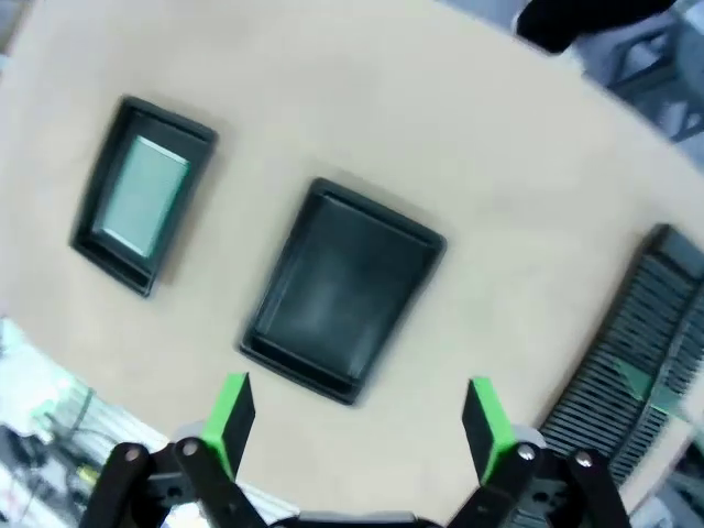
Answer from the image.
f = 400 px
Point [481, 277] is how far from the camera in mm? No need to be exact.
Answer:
Looks like 374mm.
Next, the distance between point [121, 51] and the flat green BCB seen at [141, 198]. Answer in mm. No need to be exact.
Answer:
The distance is about 194mm.
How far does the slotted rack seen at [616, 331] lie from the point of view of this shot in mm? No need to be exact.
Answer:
About 347mm from the camera.
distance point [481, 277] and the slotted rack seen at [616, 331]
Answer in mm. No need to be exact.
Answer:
164mm
